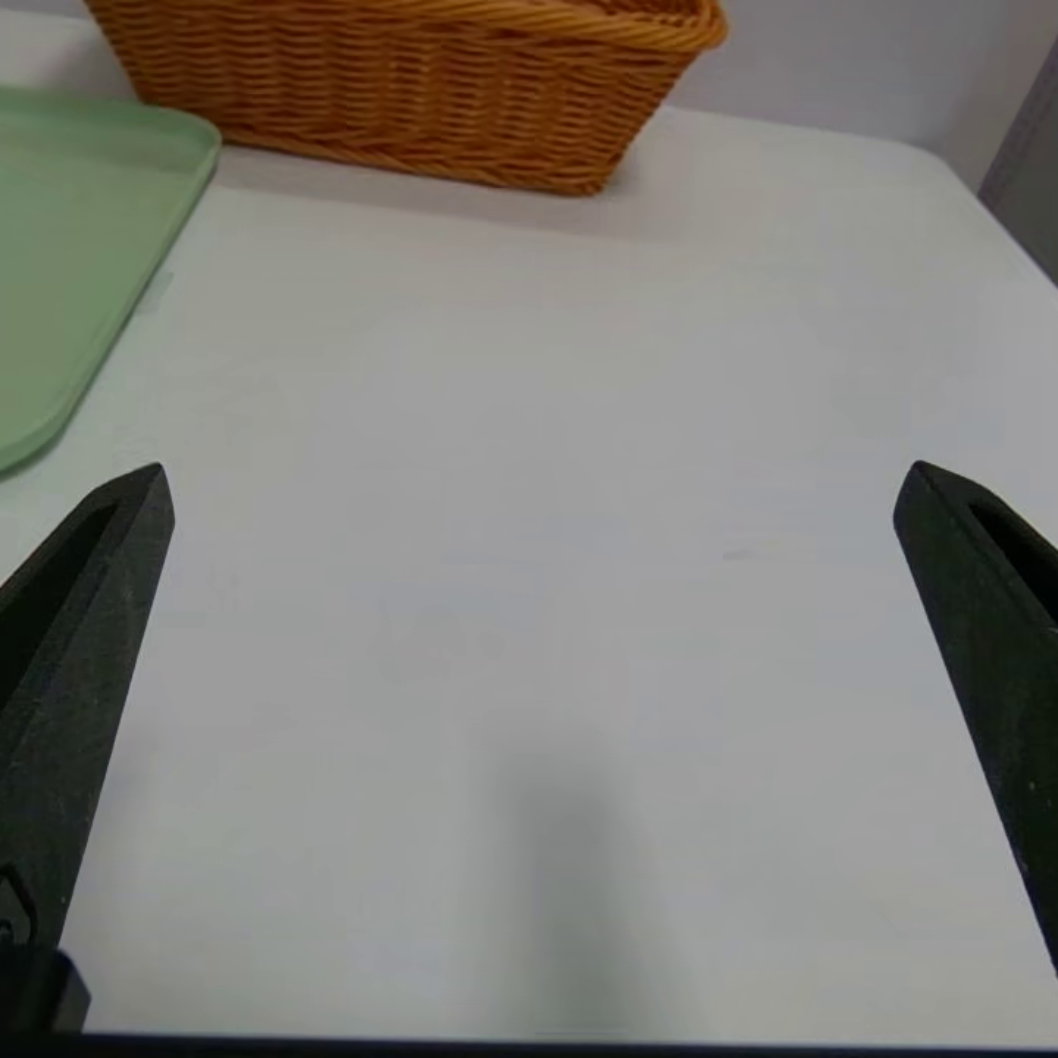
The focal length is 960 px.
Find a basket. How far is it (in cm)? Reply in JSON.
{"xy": [503, 93], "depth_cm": 41.2}
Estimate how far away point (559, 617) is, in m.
0.251
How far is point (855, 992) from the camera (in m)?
0.187
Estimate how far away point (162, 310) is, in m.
0.334
